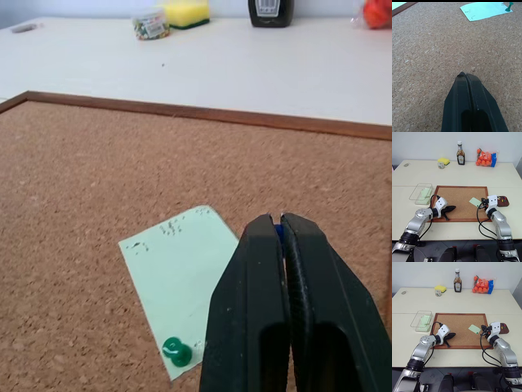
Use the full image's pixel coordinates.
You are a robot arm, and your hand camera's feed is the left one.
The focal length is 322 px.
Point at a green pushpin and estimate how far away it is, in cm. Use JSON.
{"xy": [179, 352], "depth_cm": 11.0}
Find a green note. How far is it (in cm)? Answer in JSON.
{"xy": [184, 273], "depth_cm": 14.3}
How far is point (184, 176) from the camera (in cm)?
20.1
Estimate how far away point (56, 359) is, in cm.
11.8
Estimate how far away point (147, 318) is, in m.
0.128
